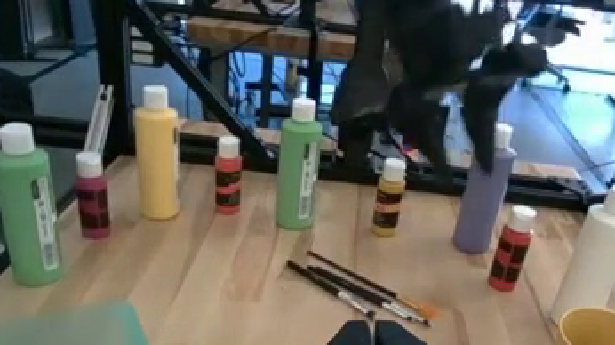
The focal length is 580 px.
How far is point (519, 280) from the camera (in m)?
0.704
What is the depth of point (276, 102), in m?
3.171
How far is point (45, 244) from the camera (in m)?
0.578
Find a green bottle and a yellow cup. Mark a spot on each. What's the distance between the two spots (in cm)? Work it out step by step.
Green bottle: pixel (22, 169), depth: about 53.3 cm
Yellow cup: pixel (603, 335), depth: about 47.7 cm
Gap across the image: about 53.1 cm
Depth gap = 53.3 - 47.7 = 5.6 cm
Total distance = sqrt(gap across the image^2 + depth gap^2) = sqrt(53.1^2 + 5.6^2) = 53.4 cm
